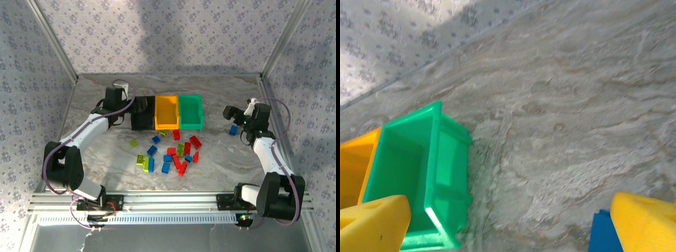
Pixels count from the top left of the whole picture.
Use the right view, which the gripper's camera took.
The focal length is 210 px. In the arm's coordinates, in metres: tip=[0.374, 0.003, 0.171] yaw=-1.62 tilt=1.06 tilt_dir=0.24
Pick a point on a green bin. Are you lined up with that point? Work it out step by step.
Green bin: at (453, 157)
Where the gripper would land if lowered vertically: (578, 228)
Error right in the picture ≈ -0.145 m
Error up in the picture ≈ 0.093 m
Picture right, in the arm's axes = (cos(yaw), sin(yaw)) = (cos(-1.62), sin(-1.62)) = (-0.049, -0.999)
Picture up, in the arm's axes = (-sin(yaw), cos(yaw)) = (0.999, -0.049)
Move = error right × picture right + error up × picture up = -0.145 × (-0.049, -0.999) + 0.093 × (0.999, -0.049) = (0.100, 0.140) m
Target = tip + move = (0.374, 0.003) + (0.100, 0.140) = (0.474, 0.143) m
Distance to move = √(0.100² + 0.140²) = 0.172 m
Lined up (within 0.02 m)? 0.172 ≥ 0.02, so no
